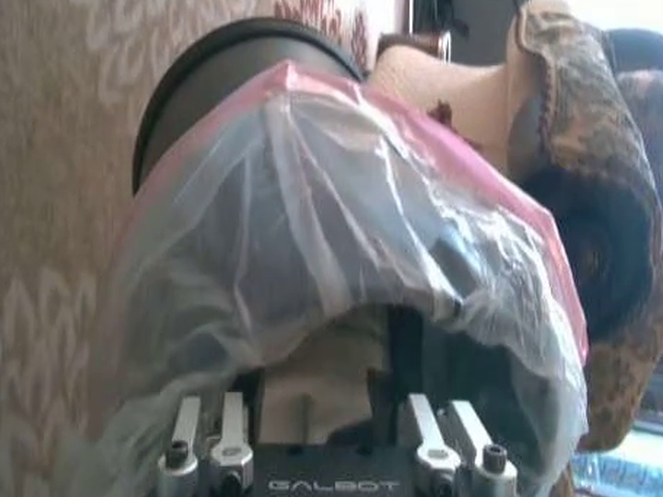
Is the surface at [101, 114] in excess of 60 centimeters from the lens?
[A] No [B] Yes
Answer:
A
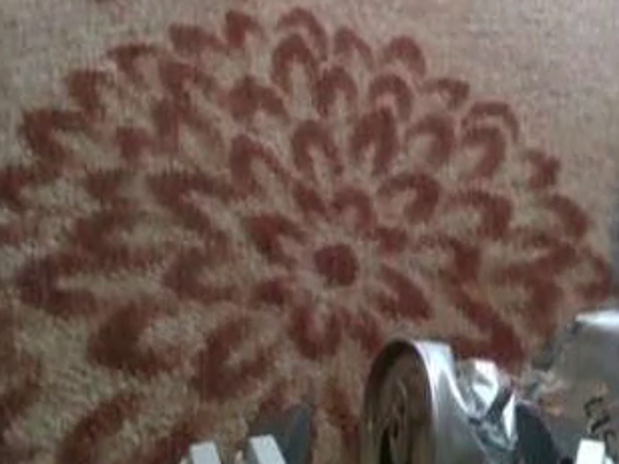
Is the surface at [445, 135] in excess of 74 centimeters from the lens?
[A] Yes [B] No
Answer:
B
